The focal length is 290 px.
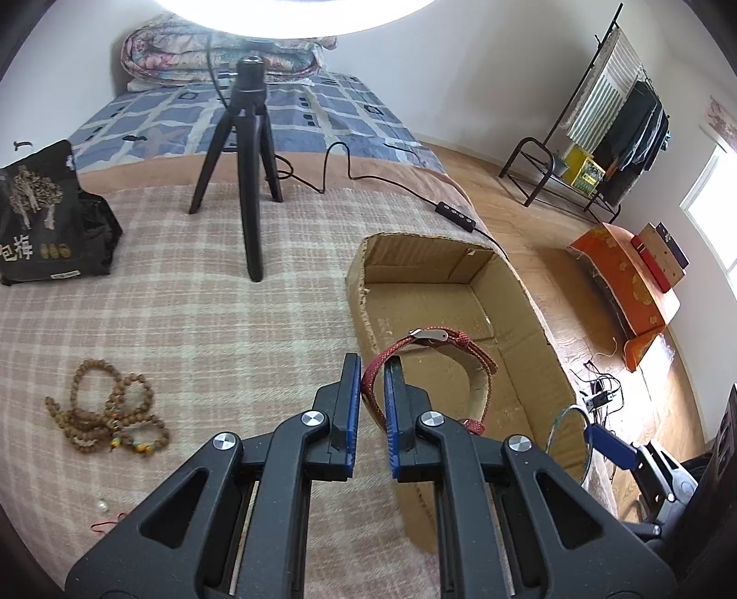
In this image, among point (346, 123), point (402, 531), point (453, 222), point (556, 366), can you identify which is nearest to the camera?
point (402, 531)

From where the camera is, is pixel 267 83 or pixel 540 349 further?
pixel 267 83

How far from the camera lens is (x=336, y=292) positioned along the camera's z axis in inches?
10.91

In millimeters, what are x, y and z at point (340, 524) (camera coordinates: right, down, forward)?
(-20, 160, 155)

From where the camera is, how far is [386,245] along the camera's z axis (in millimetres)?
256

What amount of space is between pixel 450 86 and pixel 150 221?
1.689 m

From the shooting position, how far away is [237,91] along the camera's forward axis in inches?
6.50

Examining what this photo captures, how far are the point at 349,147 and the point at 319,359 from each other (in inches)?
17.73

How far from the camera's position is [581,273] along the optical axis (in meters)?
1.245

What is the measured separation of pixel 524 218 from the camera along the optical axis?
1.358 meters

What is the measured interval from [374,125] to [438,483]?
784mm

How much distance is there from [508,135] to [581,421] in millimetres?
2063

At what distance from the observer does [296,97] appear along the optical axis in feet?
2.182

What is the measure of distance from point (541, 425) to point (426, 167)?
49.9 centimetres

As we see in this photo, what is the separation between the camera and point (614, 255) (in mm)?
1047

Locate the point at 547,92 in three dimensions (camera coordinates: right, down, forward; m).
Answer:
(1.248, -1.427, 1.287)

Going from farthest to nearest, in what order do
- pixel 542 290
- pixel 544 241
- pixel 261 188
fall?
pixel 544 241, pixel 542 290, pixel 261 188

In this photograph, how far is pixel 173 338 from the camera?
196 mm

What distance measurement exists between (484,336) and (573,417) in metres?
0.132

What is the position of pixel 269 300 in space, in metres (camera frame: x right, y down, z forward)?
(-0.090, 0.001, 0.249)

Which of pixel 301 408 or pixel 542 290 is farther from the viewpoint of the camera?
pixel 542 290

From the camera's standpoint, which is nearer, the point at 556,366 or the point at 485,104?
the point at 556,366

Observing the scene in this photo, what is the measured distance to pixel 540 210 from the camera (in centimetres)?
155.0
